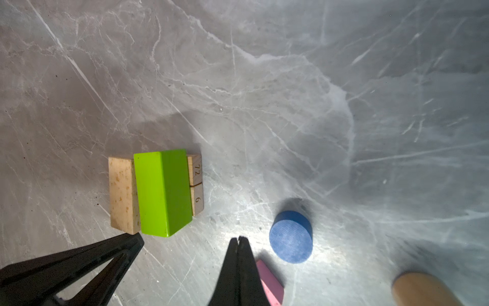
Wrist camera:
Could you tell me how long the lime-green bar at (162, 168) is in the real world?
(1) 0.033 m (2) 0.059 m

2

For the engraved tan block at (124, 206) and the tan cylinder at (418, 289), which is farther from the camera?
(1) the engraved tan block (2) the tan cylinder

1

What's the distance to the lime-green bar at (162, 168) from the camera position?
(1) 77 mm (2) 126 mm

2

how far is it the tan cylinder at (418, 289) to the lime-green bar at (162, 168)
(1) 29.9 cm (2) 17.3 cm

2

